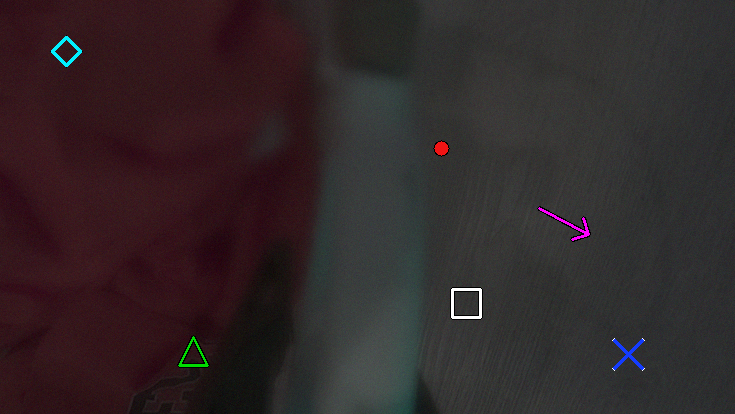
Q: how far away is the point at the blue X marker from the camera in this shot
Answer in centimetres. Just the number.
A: 39.0
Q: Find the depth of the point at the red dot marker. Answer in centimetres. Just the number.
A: 36.4
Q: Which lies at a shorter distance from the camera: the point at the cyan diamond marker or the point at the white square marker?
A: point at the cyan diamond marker
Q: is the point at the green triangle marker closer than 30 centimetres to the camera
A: Yes
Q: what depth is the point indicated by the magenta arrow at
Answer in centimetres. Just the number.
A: 37.6
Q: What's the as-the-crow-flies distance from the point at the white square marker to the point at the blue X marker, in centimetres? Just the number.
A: 14.2
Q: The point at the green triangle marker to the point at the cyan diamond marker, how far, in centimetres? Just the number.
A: 13.5
